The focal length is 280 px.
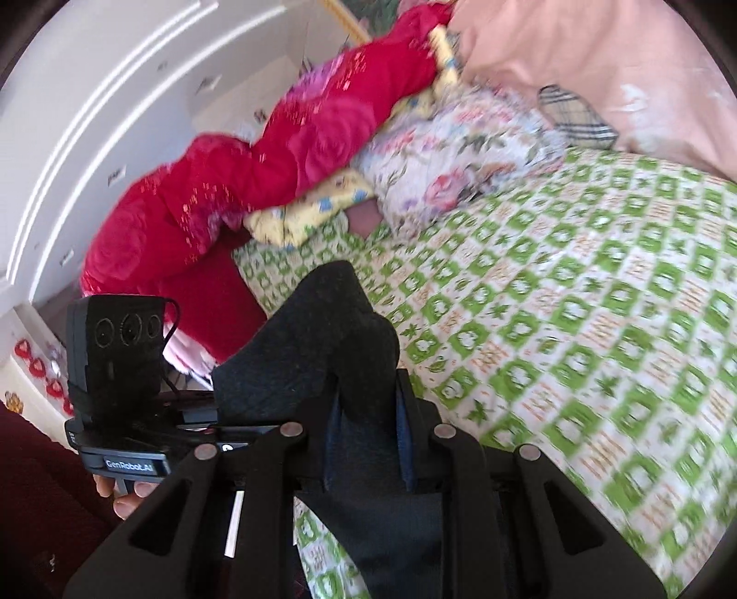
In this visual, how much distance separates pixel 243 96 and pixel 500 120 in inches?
103.05

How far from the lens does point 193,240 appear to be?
51.9 centimetres

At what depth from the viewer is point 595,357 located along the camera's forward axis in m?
0.19

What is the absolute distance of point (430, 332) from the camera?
1.155ft

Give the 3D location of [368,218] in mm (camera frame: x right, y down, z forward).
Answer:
(7, -200, 642)

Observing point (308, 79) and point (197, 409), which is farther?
point (308, 79)

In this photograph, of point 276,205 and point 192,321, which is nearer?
point 276,205

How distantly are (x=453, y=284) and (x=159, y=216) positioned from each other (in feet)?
1.99

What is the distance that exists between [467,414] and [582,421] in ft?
0.37

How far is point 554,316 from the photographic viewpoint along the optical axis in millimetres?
252

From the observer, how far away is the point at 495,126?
43.3cm

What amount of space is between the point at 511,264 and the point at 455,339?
128 millimetres

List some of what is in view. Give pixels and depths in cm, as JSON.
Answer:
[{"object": "floral pillow", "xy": [461, 152], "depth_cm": 46.5}, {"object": "red quilt", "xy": [258, 179], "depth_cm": 47.2}]

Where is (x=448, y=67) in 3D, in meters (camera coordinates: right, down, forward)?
(0.186, -0.533, 0.452)

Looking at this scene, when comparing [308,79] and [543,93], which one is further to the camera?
[308,79]

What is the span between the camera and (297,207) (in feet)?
1.86

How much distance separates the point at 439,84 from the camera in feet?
1.63

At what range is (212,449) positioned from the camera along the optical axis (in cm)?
6.8
